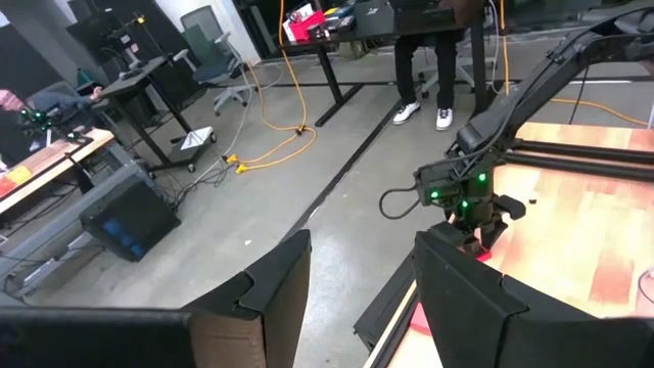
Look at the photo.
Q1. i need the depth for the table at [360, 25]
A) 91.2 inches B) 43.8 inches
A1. A

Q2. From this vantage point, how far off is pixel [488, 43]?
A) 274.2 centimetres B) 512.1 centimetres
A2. A

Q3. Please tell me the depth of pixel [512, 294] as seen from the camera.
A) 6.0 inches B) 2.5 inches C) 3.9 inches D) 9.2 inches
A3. B

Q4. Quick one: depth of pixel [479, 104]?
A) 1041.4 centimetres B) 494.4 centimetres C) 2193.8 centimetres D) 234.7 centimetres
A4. D

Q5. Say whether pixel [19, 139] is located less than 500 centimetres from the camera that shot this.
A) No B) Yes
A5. B

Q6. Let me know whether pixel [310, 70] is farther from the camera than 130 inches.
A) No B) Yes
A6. B

